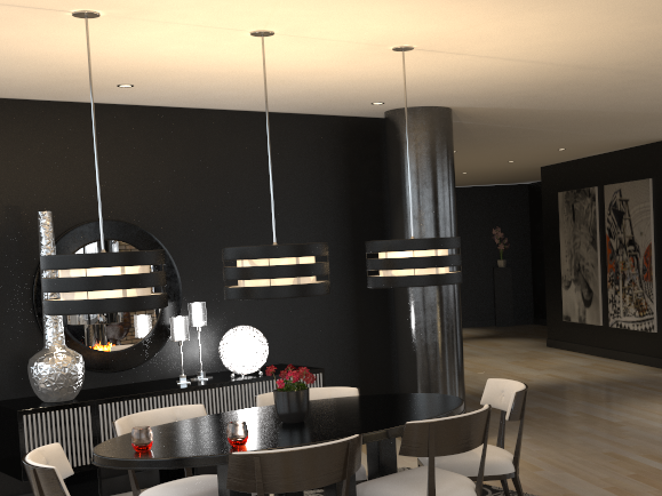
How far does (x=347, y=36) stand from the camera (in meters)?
5.31

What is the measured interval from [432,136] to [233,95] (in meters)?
1.75

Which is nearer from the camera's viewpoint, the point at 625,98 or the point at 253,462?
the point at 253,462

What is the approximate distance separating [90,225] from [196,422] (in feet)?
7.45

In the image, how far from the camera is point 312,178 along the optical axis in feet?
26.9

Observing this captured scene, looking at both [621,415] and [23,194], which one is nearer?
[23,194]

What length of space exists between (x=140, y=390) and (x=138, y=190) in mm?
1457

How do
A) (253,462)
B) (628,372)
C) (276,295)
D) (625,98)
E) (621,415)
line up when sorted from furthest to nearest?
(628,372) > (621,415) > (625,98) > (276,295) > (253,462)

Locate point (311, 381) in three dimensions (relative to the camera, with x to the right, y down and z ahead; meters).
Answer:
(-0.10, 0.68, 5.13)

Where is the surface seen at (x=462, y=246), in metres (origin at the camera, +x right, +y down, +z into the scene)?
(2.55, -0.03, 19.49)

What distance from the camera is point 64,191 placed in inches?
278

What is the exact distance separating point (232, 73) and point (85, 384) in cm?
242

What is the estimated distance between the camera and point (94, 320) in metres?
7.12

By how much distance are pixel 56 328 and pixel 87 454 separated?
820 mm

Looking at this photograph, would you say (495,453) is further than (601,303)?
No

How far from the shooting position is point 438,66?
6.31m

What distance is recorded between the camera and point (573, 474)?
268 inches

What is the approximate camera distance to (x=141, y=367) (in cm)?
731

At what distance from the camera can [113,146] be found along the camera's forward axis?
727 cm

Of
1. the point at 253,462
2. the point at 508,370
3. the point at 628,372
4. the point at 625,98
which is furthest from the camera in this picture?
the point at 508,370

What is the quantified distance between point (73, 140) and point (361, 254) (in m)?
2.54

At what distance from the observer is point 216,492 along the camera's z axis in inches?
205

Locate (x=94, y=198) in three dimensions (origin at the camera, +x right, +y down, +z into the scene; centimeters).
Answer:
(-162, -33, 717)
